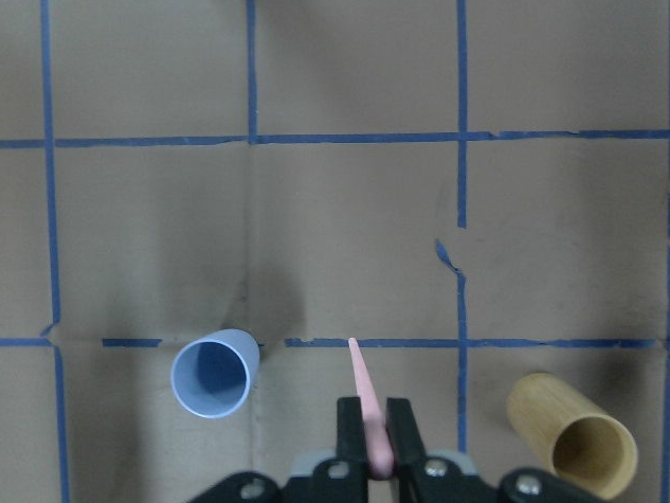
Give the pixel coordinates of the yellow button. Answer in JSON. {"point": null}
Where in the image can you see a blue cup? Answer in JSON. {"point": [213, 376]}
Along the viewing direction, how far away is the spot at pixel column 423, row 346 (centimetres)? A rough figure will do. Answer in JSON. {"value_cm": 58}
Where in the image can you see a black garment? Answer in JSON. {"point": null}
